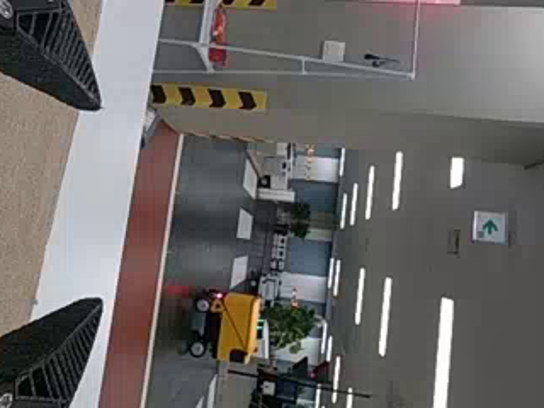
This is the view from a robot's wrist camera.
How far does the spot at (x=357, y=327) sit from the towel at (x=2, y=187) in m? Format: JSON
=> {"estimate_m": 8.88}
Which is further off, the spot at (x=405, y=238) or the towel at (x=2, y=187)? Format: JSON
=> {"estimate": "spot at (x=405, y=238)"}
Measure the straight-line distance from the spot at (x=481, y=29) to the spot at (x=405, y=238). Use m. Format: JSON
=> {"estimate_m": 4.01}
